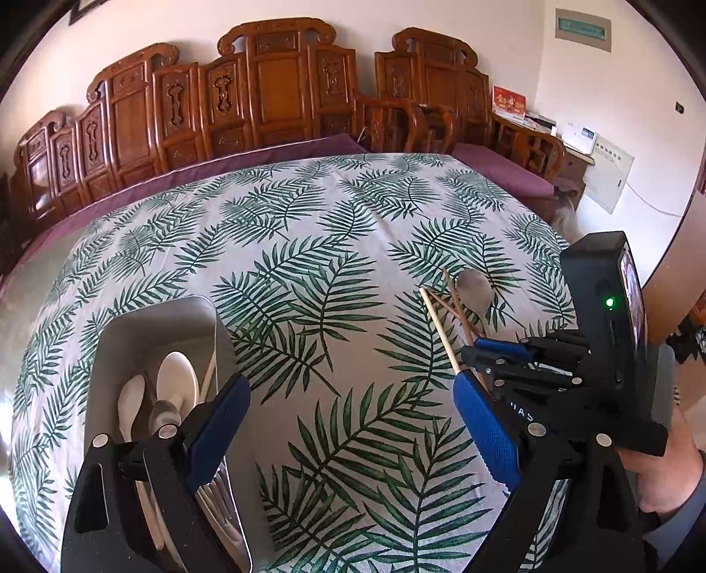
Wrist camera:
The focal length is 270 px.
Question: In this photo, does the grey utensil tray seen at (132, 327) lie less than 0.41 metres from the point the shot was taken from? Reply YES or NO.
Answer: YES

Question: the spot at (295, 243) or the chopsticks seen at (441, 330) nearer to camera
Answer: the chopsticks seen at (441, 330)

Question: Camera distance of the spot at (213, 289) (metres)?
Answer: 0.268 metres

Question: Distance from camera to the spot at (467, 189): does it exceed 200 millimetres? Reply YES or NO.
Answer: YES

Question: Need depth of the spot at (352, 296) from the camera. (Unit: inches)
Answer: 10.5 inches

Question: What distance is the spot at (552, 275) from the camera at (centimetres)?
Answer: 30.8 centimetres

